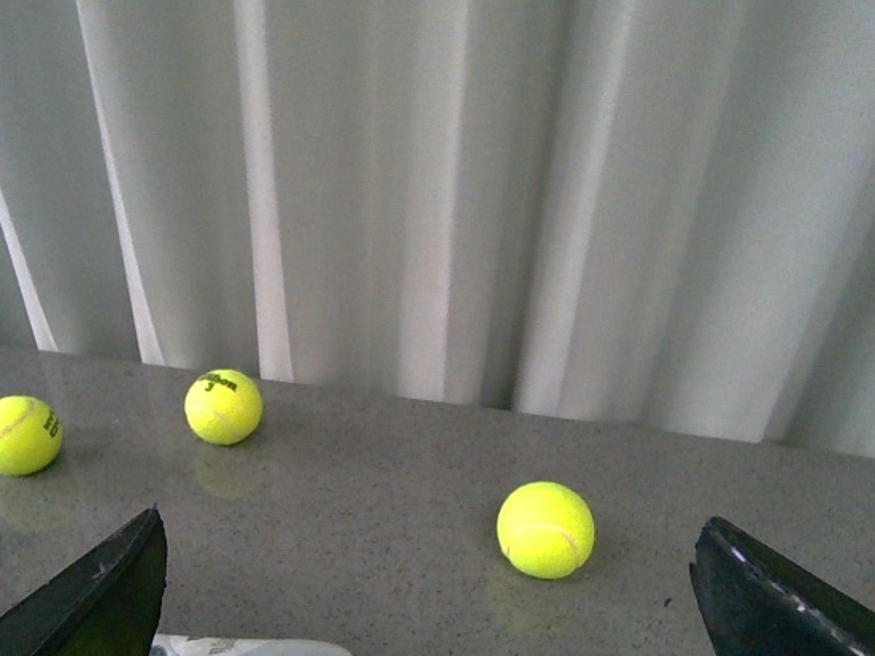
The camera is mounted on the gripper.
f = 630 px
How much reach is still needed along the approach axis to get level with the yellow tennis ball at (545, 523), in centimetres?
That'd be 25 centimetres.
In image terms, is the yellow tennis ball at (545, 523) left of the end effector?
No
